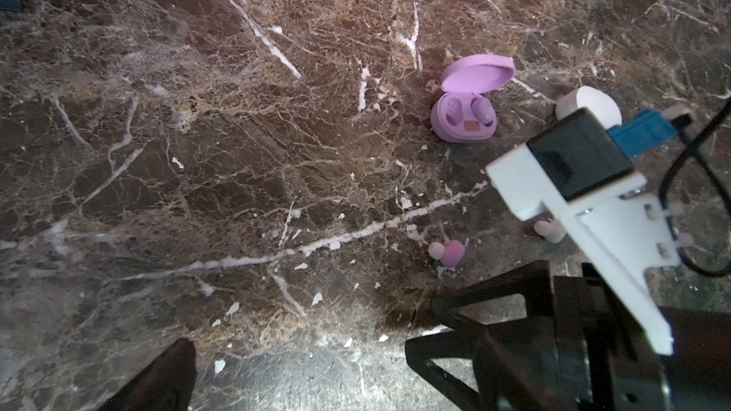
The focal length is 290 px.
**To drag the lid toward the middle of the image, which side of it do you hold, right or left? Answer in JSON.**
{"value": "left"}

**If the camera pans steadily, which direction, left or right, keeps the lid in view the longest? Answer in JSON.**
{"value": "right"}

